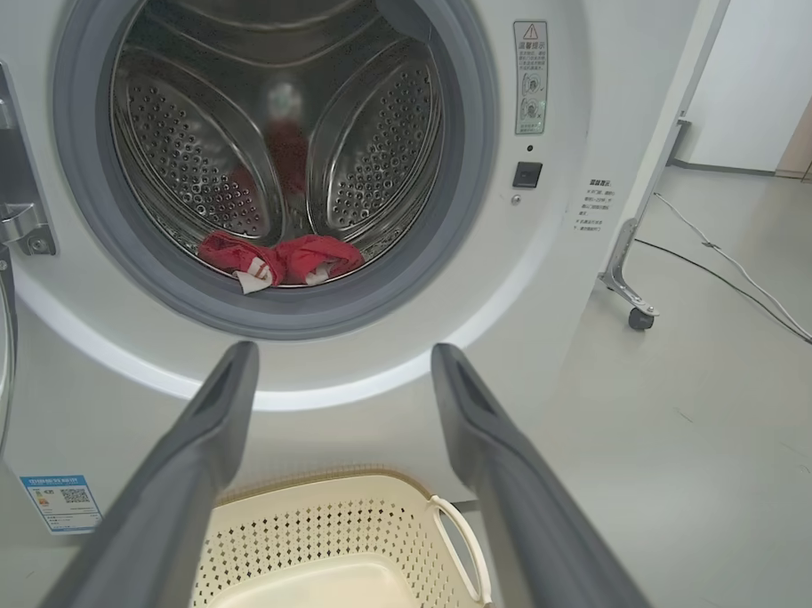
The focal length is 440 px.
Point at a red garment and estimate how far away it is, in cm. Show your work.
Position in the image: (314, 250)
Opposite edges: (284, 262), (357, 250)
Size in the image = √((357 - 284)² + (262 - 250)²) = 74 px
Real size ≈ 7.5 cm
Depth = focal length · real size / size in the image = 440 · 7.5 / 74 = 44.6 cm
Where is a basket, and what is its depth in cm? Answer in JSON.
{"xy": [330, 543], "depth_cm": 47.3}
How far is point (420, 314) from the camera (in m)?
0.402
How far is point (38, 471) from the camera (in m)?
0.413
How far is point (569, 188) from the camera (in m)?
0.341
